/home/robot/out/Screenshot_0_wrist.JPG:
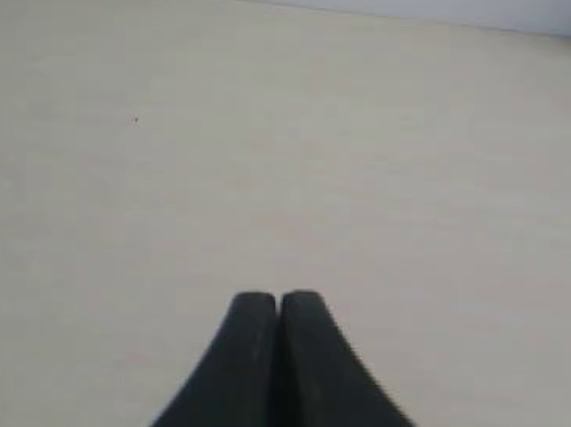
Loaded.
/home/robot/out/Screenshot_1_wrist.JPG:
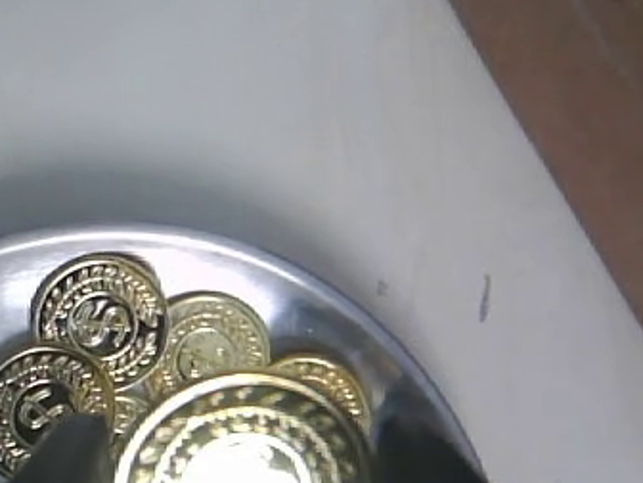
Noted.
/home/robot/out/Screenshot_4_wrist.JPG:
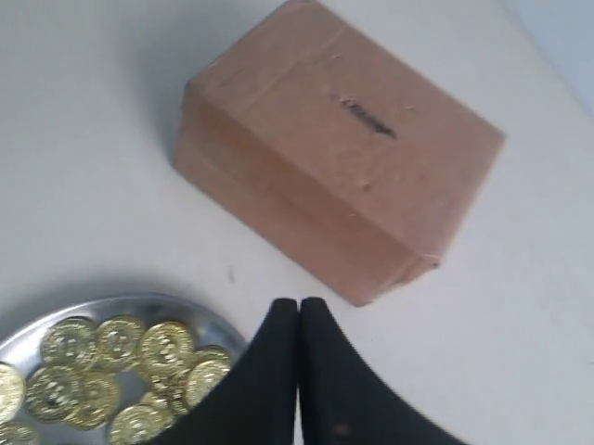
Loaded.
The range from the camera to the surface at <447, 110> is 13.0 inches.
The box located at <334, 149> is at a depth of 11.4 inches.
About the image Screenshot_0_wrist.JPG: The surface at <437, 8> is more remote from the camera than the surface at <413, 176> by 7.3 inches.
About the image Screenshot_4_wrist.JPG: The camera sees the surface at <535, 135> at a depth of 20.6 inches.
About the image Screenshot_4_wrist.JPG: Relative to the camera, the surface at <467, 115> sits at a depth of 13.1 inches.
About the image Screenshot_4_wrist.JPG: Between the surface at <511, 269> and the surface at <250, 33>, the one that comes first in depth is the surface at <250, 33>.
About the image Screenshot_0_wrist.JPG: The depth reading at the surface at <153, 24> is 24.0 inches.
